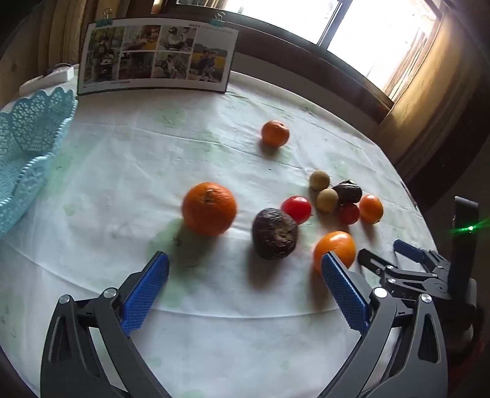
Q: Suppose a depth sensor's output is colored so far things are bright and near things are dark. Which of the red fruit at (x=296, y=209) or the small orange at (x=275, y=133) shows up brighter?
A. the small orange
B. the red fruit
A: A.
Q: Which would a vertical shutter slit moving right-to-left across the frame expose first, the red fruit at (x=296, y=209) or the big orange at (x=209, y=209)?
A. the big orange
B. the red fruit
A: B.
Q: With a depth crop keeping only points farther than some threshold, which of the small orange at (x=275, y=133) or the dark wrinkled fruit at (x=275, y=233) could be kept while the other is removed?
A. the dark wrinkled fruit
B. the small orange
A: B.
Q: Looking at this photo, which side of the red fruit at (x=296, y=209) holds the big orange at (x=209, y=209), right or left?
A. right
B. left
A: B.
